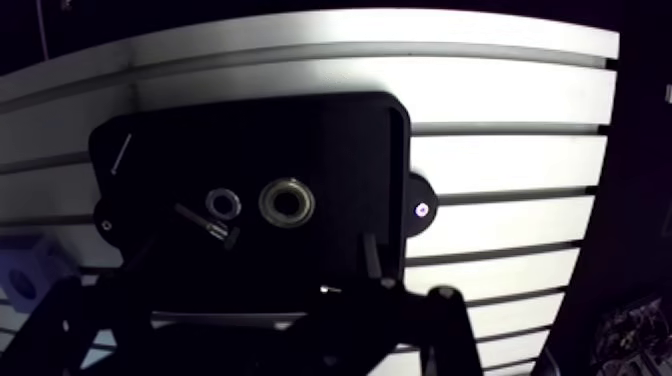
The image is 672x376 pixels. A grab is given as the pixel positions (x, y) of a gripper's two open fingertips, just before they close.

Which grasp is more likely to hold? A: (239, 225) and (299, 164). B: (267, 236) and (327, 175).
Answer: B

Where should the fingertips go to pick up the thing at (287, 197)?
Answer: [[243, 193], [330, 207]]

